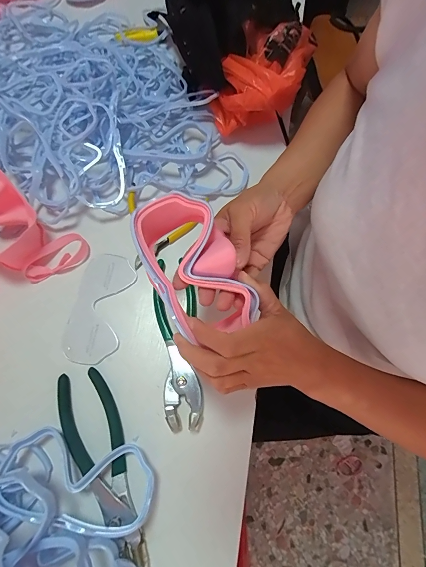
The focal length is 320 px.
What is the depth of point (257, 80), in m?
0.39
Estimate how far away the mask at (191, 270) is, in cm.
29.0
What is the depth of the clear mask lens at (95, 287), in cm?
39.0
